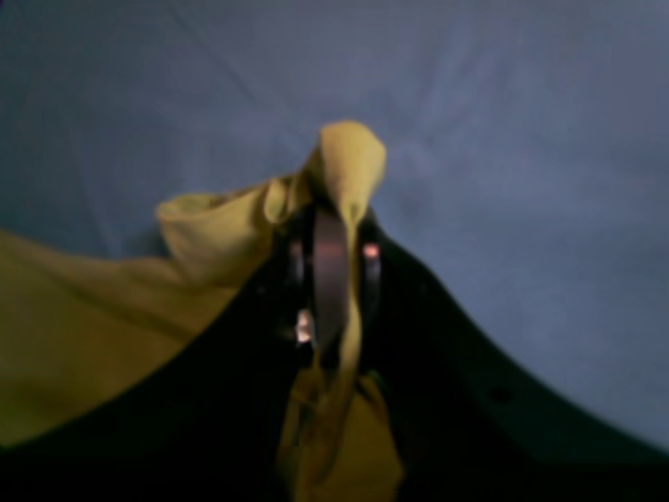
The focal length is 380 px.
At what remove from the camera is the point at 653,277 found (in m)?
0.153

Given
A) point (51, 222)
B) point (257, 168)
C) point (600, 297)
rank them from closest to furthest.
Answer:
point (600, 297)
point (257, 168)
point (51, 222)

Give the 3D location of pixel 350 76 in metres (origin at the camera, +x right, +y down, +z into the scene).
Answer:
(0.010, -0.099, 0.217)

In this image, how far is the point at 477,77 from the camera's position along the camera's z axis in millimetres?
192

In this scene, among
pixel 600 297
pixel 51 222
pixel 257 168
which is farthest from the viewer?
pixel 51 222

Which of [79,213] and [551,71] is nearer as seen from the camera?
[551,71]

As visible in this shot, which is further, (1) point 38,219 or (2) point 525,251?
(1) point 38,219

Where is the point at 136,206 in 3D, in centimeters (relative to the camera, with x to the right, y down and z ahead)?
(-13.1, -2.9, 25.6)

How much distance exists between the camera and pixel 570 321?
161 mm

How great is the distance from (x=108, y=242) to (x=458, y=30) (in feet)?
0.823

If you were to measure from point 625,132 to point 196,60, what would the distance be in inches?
10.01

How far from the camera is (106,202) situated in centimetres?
26.6

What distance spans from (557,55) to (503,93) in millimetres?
30

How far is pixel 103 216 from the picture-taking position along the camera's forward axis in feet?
0.869

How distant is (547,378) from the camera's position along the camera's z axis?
16.0cm

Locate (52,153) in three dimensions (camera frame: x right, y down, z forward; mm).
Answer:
(-213, -74, 293)

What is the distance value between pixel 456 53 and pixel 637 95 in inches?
3.38

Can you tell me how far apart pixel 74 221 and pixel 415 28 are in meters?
0.258

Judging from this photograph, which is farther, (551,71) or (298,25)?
(298,25)

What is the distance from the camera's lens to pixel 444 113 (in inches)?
7.64

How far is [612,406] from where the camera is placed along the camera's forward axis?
15.1 centimetres

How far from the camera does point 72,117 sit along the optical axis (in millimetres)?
293
